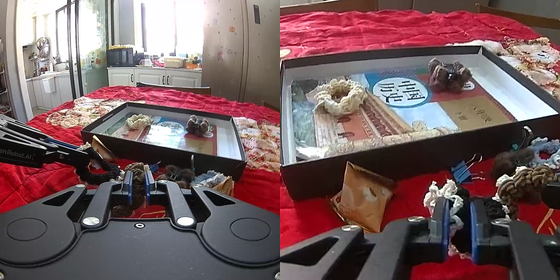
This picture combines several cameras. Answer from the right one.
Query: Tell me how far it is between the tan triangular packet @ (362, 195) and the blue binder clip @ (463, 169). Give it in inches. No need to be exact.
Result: 4
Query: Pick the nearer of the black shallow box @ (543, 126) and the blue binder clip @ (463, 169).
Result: blue binder clip
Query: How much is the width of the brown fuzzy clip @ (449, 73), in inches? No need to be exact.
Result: 2
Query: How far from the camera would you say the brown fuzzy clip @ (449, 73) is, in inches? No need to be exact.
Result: 16
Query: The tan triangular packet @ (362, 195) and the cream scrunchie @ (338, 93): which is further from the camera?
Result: cream scrunchie
